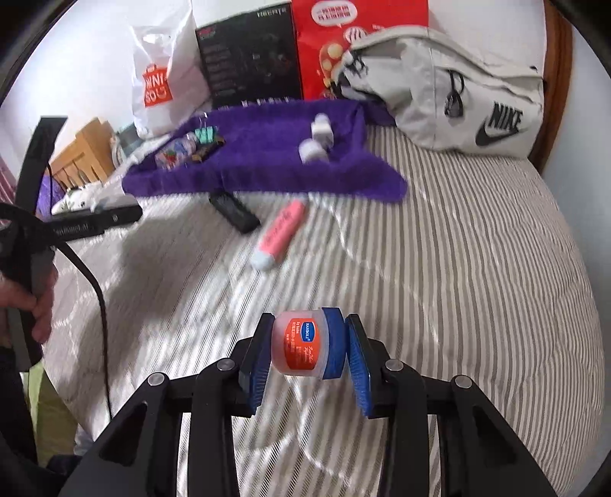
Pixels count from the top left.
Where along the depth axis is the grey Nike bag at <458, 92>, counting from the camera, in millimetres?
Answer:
I'd say 191 millimetres.
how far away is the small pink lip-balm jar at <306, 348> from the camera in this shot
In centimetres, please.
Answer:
Roughly 10.2 centimetres from the viewpoint.
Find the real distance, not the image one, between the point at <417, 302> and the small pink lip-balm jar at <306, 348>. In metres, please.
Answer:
It comes to 0.098 metres.
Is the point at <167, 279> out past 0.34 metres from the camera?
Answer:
No
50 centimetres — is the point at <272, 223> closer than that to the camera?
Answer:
Yes
